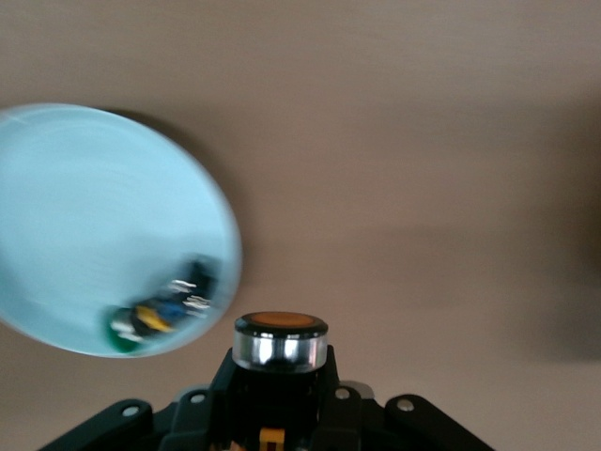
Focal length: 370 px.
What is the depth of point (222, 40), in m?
0.212
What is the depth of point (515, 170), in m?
0.255
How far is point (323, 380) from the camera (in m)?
0.128
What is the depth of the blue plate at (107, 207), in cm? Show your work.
Real size ≈ 15.8 cm
Opposite edges: (120, 116), (120, 356)
Apparent size = 356 - 116 = 240 px
Distance from the camera = focal length * real size / apparent size = 370 * 15.8 / 240 = 24.4 cm
